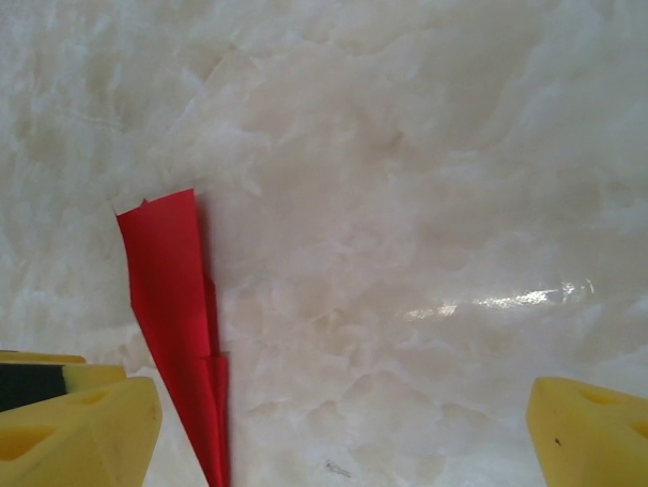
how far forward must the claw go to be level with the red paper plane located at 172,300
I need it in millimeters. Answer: 139 millimeters
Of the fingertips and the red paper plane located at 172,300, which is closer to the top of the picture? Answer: the red paper plane located at 172,300
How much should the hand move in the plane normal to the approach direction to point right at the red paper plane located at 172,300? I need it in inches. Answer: 4.0 inches left, 2.7 inches down
